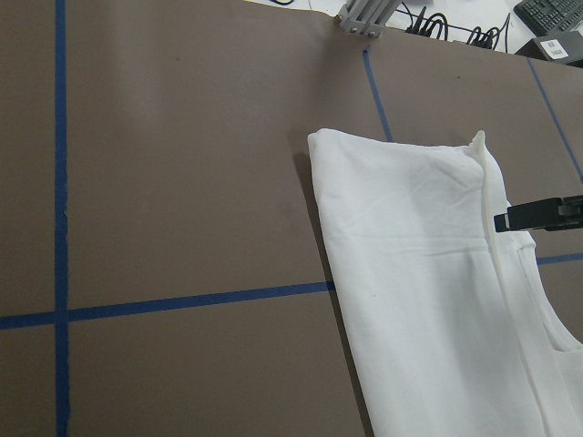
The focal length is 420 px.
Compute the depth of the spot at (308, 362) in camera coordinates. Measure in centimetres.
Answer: 41.4
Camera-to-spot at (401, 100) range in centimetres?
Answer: 62.3
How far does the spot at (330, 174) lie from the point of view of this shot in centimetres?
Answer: 49.5
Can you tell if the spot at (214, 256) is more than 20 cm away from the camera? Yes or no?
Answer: yes
